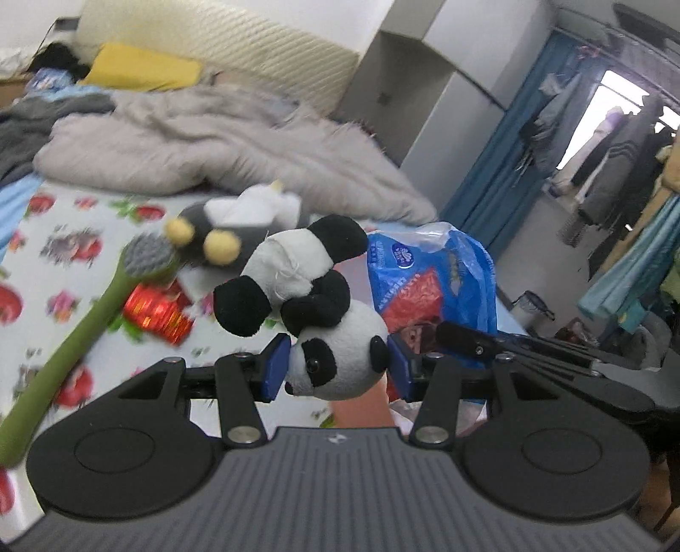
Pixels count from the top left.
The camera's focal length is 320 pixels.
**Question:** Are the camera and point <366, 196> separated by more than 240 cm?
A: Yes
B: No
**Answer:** B

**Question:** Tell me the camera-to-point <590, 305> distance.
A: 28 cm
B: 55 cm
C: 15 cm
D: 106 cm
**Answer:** D

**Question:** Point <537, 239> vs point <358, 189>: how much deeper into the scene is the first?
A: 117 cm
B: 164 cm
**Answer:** A

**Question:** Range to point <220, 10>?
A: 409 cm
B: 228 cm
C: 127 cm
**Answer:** C

